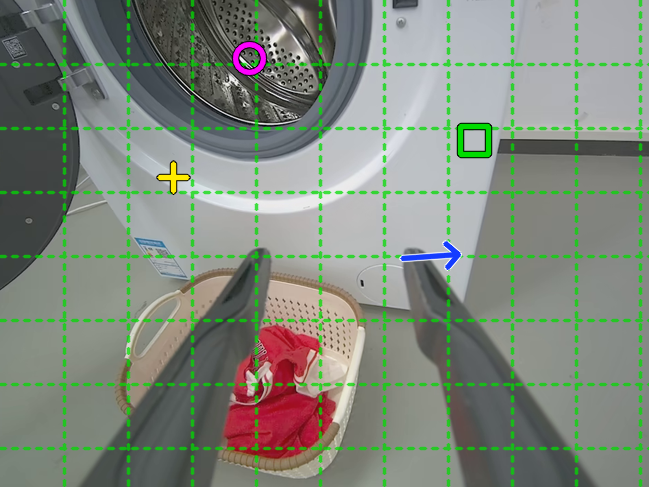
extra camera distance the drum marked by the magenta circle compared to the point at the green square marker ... 0.371 m
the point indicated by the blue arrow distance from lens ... 0.467 m
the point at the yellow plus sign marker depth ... 0.522 m
